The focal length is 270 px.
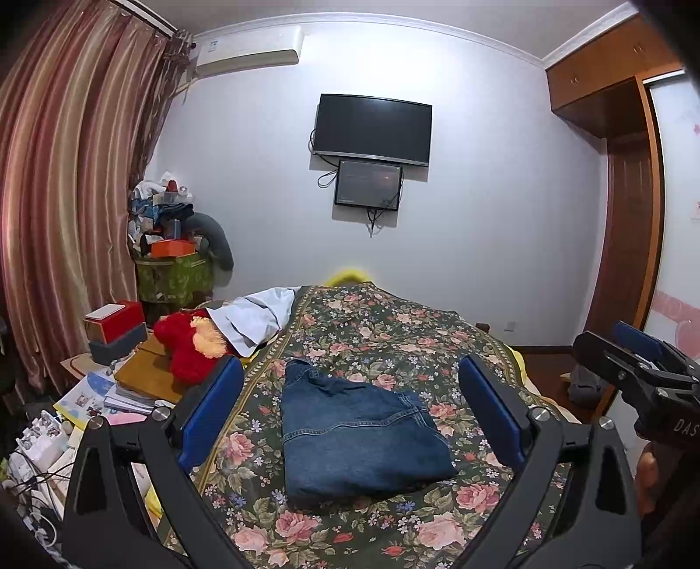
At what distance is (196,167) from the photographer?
1628mm

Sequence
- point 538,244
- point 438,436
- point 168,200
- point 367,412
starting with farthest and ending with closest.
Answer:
point 538,244, point 168,200, point 367,412, point 438,436

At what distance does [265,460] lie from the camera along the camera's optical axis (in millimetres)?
345

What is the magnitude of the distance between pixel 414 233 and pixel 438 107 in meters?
0.912

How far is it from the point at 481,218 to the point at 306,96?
4.807 feet

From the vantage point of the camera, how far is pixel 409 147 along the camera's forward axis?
151.8cm

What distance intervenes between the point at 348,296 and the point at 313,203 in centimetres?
89.8

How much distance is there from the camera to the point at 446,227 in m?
1.690

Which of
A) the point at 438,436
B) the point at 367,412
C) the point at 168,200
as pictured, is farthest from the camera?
the point at 168,200

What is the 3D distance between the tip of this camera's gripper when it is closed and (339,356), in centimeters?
59.4

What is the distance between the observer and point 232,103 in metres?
1.514

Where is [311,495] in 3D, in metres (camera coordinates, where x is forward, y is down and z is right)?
(0.277, 0.289, -0.053)

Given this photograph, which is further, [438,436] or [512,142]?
[512,142]

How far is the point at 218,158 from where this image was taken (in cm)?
161.4

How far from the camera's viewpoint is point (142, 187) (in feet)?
4.599

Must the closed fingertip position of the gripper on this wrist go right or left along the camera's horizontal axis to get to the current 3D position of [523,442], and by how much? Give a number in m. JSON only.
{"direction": "right", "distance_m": 0.054}

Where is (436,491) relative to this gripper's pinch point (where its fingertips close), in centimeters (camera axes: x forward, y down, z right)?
(13.9, 25.1, 11.7)

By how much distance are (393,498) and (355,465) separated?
0.261 feet

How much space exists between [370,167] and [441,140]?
0.538m

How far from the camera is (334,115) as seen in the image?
1483 millimetres

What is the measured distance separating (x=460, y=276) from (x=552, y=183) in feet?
3.639

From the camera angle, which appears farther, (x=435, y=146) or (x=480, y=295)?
(x=480, y=295)

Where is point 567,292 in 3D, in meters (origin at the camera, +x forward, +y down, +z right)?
(1.759, 0.092, 1.861)

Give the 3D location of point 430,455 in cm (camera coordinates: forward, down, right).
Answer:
(30.8, 24.4, 11.1)

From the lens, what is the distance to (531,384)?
689mm

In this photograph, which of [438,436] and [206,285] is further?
[206,285]

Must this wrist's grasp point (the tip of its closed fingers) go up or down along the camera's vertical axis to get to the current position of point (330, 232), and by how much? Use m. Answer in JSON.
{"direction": "up", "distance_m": 0.358}
